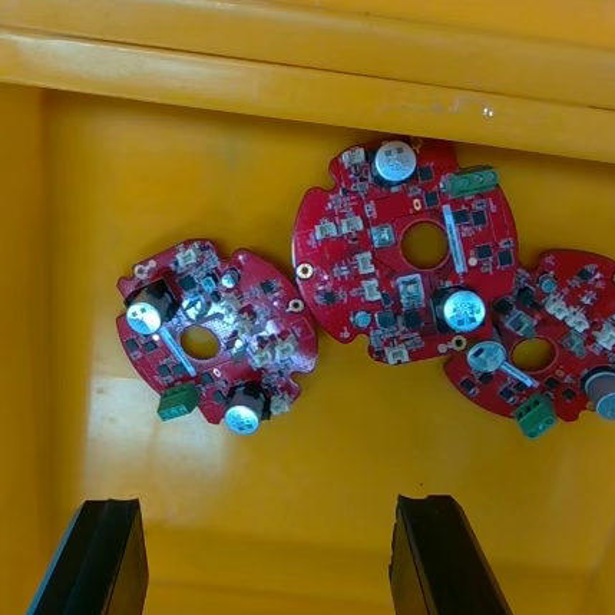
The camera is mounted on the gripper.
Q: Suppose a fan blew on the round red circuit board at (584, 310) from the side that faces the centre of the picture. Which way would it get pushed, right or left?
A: right
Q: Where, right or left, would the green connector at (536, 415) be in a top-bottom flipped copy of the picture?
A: right
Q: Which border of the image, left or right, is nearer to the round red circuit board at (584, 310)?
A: right
